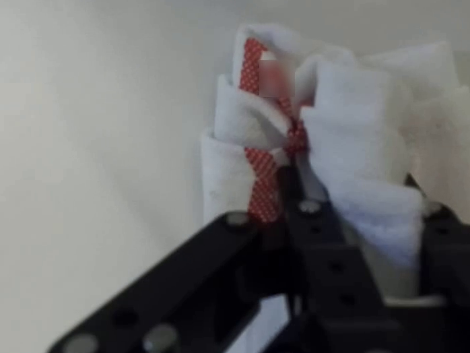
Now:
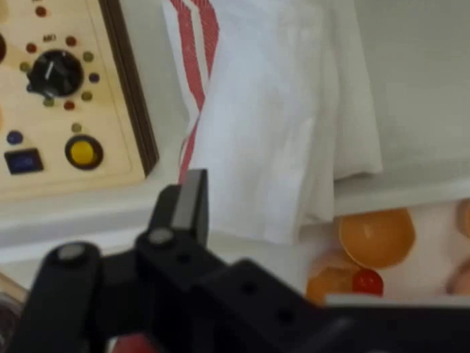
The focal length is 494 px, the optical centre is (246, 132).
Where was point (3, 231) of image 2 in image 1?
out of view
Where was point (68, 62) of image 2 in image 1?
out of view
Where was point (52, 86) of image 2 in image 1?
out of view
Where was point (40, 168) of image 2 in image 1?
out of view
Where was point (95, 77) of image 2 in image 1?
out of view
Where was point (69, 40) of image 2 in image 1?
out of view
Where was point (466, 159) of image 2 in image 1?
out of view
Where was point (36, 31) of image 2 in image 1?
out of view
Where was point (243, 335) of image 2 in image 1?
on the gripper
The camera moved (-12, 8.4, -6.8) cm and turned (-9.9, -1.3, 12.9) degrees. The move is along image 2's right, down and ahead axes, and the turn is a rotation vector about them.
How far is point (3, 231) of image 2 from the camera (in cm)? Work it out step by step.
Match in image 1: out of view, so can't triangulate
Estimated depth ≈ 33.9 cm
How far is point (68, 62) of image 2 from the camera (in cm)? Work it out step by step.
Match in image 1: out of view, so can't triangulate
Estimated depth ≈ 26.6 cm
